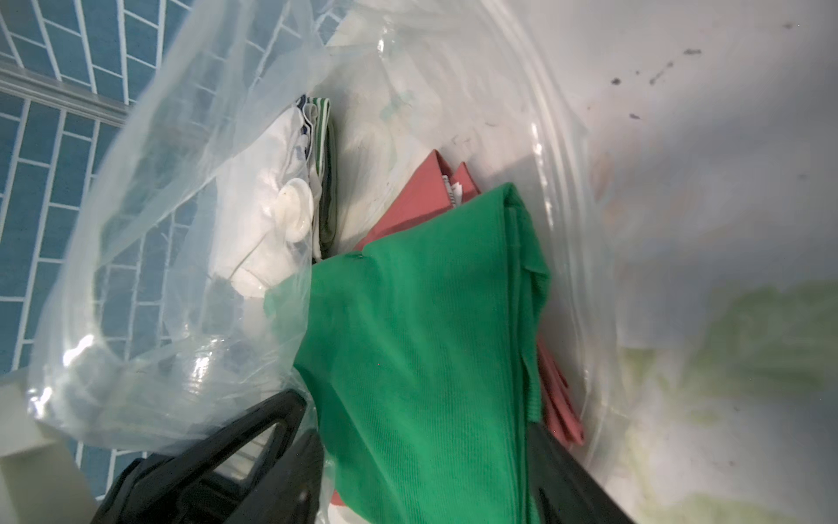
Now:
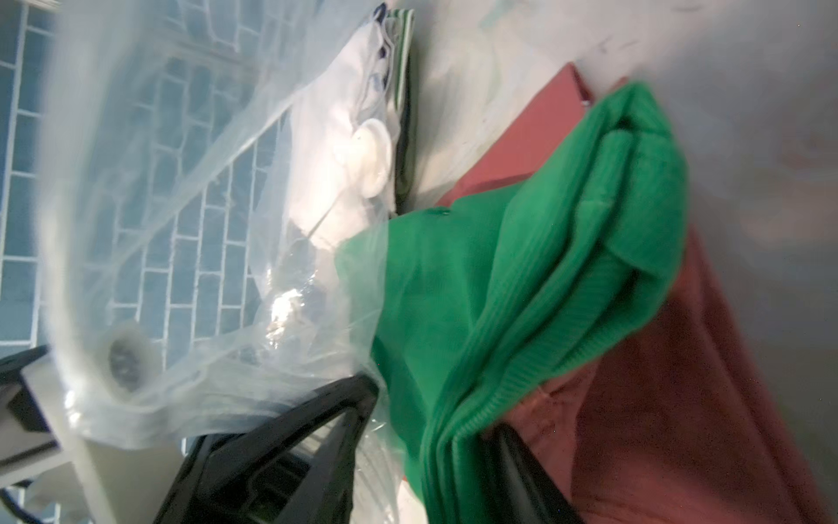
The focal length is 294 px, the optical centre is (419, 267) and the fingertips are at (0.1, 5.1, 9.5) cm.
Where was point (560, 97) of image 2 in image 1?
[431, 171]
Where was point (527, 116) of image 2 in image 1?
[412, 183]
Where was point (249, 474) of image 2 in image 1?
[179, 491]
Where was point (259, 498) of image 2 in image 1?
[188, 515]
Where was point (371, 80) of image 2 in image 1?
[294, 151]
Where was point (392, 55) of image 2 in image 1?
[312, 132]
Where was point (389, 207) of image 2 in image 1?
[313, 251]
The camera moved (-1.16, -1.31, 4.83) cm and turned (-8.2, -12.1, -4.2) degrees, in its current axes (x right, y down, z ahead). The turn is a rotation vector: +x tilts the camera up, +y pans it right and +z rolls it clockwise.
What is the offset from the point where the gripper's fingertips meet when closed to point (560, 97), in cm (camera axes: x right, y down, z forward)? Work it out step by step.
Match in image 1: (431, 171)
Lens distortion: small
Corrected for the turn = (431, 171) rotated by (8.2, 12.1, 4.2) degrees = (507, 121)
Shift in x = 507 - 560 = -53 px
Pixels from centre = 507 - 419 = 88 px
Depth = (focal length * move right - pixels from centre * move ahead) / shift = (294 * (-1.16) - 88 * 4.83) / (-53) = (-341.04 - 425.04) / (-53) = -766.08 / (-53) = 14.5 cm
Right of the camera: about 7.0 cm
Down from the camera: about -7.8 cm
From the fingertips = (right, down, depth) - fingertips = (7.0, -7.8, 14.5) - (0.1, 5.1, 9.5) = (6.9, -12.9, 5.0) cm
If I closed now, would that point be between the fingertips? no
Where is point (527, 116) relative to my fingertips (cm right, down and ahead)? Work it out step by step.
Match in image 1: (412, 183)
Lens distortion: small
Corrected for the turn = (412, 183) rotated by (8.2, 12.1, 4.2) degrees = (484, 135)
Shift in x = 484 - 527 = -43 px
Pixels from centre = 484 - 419 = 65 px
Depth = (focal length * move right - pixels from centre * move ahead) / shift = (294 * (-1.16) - 65 * 4.83) / (-43) = (-341.04 - 313.95) / (-43) = -654.99 / (-43) = 15.2 cm
Right of the camera: about 5.6 cm
Down from the camera: about -7.3 cm
From the fingertips = (right, down, depth) - fingertips = (5.6, -7.3, 15.2) - (0.1, 5.1, 9.5) = (5.5, -12.4, 5.7) cm
If I closed now, would that point be between the fingertips? no
